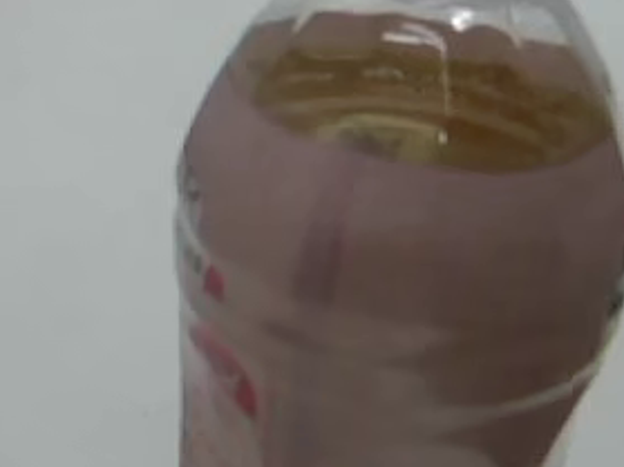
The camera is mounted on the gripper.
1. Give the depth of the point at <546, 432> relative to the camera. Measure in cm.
Roughly 14.5 cm.
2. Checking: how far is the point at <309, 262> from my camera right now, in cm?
Maybe 12.9 cm.
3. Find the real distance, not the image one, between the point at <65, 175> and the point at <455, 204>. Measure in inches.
I get 12.8 in.
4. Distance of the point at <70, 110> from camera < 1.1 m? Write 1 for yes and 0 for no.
1
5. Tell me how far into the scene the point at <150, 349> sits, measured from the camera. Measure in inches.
13.4 in, roughly.
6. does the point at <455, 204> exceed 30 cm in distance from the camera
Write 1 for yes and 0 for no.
0
